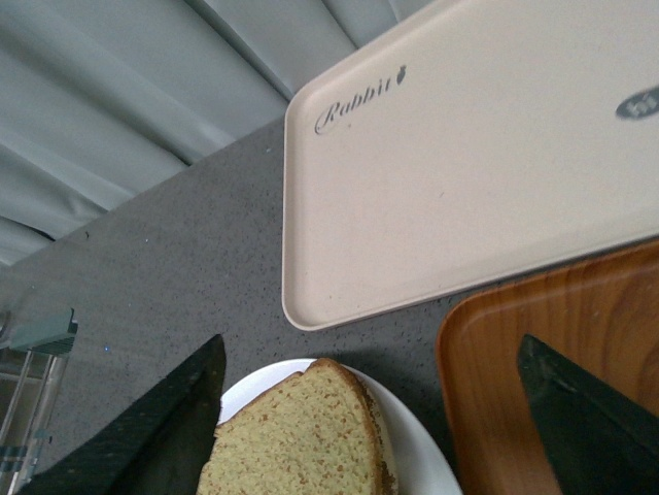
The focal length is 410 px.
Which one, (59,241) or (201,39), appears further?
(59,241)

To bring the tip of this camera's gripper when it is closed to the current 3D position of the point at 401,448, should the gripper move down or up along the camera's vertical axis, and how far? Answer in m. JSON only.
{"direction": "down", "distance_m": 0.077}

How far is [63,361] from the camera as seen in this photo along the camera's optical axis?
537 millimetres

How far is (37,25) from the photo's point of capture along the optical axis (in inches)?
14.80

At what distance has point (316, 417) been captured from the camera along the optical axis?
0.21m

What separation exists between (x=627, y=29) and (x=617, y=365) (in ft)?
0.68

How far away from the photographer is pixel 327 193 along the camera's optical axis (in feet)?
1.18

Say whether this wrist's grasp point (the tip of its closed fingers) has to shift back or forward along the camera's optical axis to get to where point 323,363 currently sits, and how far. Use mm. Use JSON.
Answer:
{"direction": "forward", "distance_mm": 129}

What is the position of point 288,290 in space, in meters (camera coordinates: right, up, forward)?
(-0.033, -0.031, 0.330)

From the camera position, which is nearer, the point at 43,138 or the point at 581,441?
the point at 581,441

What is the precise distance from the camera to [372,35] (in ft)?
1.27

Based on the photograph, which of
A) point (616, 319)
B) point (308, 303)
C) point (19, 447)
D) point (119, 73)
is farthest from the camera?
point (19, 447)

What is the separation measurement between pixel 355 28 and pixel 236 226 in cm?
22.3

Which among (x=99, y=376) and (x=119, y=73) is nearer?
(x=119, y=73)

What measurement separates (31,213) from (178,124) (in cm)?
33.9

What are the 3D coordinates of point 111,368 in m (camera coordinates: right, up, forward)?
(-0.249, -0.133, 0.463)

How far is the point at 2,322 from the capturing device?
72.8 centimetres

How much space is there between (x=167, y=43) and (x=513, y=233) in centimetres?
34.4

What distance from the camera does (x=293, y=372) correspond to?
24.3 cm

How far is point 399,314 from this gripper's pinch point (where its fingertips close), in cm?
18.0

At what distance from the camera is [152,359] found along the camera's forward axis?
0.42 meters

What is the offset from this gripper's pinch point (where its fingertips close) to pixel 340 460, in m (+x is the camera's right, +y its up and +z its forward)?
(-0.003, -0.075, 0.090)

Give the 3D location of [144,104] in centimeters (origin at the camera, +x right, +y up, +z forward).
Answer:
(-21.1, 16.7, 46.2)

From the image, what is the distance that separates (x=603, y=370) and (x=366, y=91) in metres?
0.29

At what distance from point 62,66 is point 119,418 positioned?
485mm

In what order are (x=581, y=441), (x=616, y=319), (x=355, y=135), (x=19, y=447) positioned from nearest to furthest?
(x=581, y=441), (x=616, y=319), (x=355, y=135), (x=19, y=447)

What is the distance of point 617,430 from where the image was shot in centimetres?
6.7
